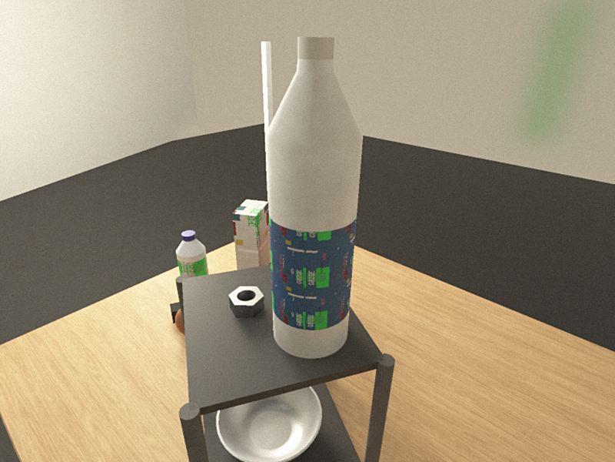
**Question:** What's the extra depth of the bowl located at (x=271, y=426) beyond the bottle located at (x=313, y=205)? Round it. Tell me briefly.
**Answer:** Looks like 0.24m.

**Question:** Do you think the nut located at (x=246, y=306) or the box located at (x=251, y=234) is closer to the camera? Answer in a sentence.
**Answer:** The nut is closer.

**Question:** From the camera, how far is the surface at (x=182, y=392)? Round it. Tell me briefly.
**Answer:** 0.64m or so.

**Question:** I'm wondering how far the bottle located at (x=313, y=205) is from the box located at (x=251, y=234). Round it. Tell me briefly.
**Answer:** approx 0.58m

